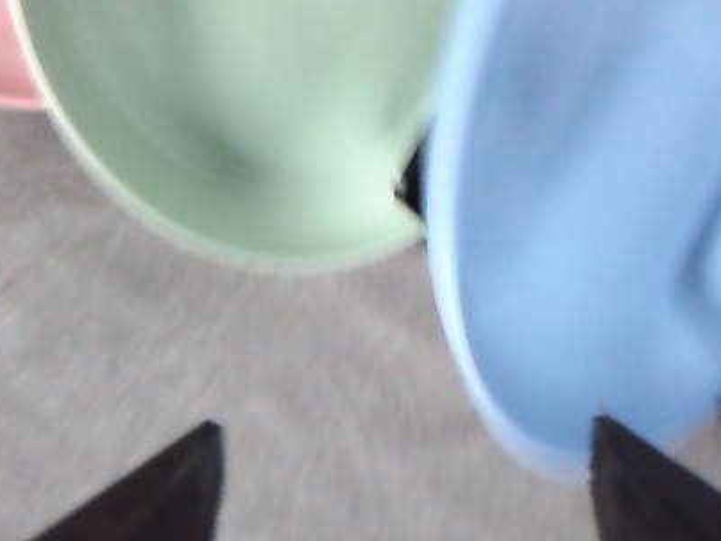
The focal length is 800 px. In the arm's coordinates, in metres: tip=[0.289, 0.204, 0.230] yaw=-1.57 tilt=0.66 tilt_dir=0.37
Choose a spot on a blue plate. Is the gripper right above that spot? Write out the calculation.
Blue plate: at (657, 145)
Going straight down, the gripper lands at: (498, 448)
Gap right in the image ~ 0.047 m
Gap up in the image ~ 0.095 m
Image right, in the arm's axes = (cos(yaw), sin(yaw)) = (cos(-1.57), sin(-1.57)) = (0.001, -1.000)
Image up, in the arm's axes = (-sin(yaw), cos(yaw)) = (1.000, 0.001)
Move = gap right * image right + gap up * image up = 0.047 * (0.001, -1.000) + 0.095 * (1.000, 0.001) = (0.095, -0.047) m
Goal = tip + move = (0.289, 0.204) + (0.095, -0.047) = (0.384, 0.157) m
Length of the move = sqrt(0.095**2 + (-0.047)**2) = 0.106 m
Lined up (within 0.02 m)? 0.106 >= 0.02, so no
